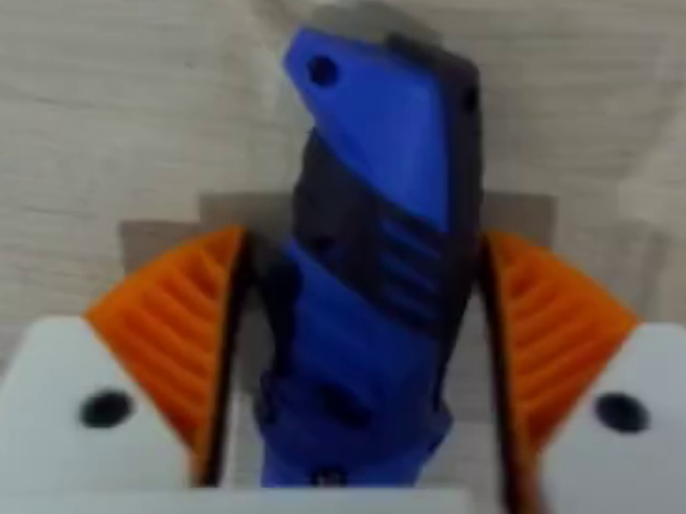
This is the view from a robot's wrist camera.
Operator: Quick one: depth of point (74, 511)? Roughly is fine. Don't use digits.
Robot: eleven centimetres
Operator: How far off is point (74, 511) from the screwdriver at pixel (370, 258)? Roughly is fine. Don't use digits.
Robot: eight centimetres
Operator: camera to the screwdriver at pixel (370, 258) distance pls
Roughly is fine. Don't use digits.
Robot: sixteen centimetres
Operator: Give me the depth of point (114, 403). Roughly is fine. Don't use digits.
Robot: thirteen centimetres
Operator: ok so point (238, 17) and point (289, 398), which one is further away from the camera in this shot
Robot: point (289, 398)
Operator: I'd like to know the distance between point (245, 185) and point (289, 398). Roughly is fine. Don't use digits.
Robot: six centimetres
